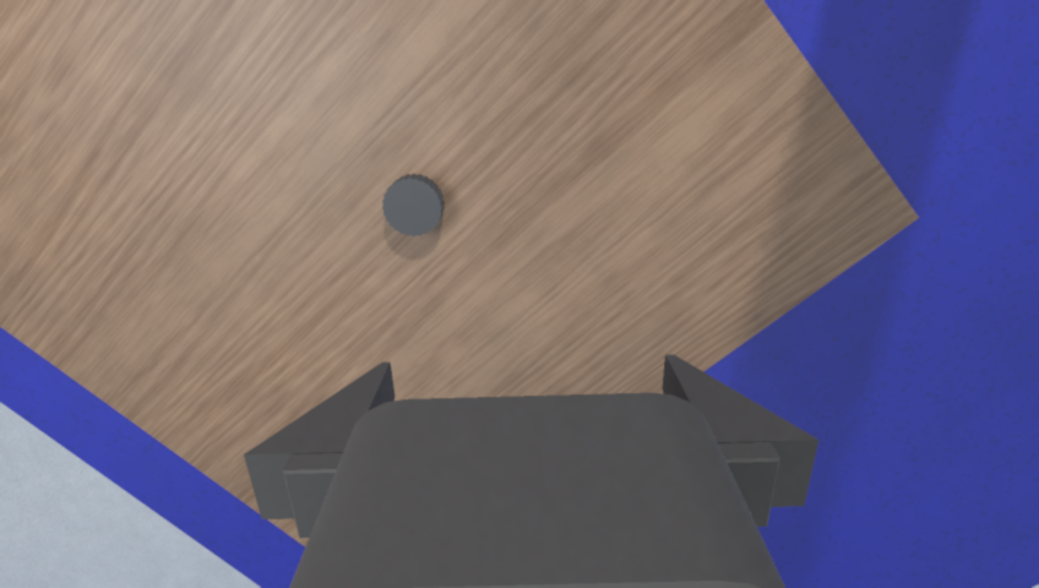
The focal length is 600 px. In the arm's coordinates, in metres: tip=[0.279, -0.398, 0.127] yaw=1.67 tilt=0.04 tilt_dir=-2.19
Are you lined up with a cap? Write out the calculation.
Cap: at (413, 205)
Spot straight below the gripper: (533, 211)
Error right in the picture ≈ -0.063 m
Error up in the picture ≈ 0.008 m
Picture right, in the arm's axes = (cos(yaw), sin(yaw)) = (cos(1.67), sin(1.67)) = (-0.099, 0.995)
Picture up, in the arm's axes = (-sin(yaw), cos(yaw)) = (-0.995, -0.099)
Move = error right * picture right + error up * picture up = -0.063 * (-0.099, 0.995) + 0.008 * (-0.995, -0.099) = (-0.002, -0.063) m
New position = tip + move = (0.279, -0.398) + (-0.002, -0.063) = (0.277, -0.461) m
Length of the move = sqrt((-0.002)^2 + (-0.063)^2) = 0.063 m
Lined up (within 0.02 m)? 0.063 >= 0.02, so no
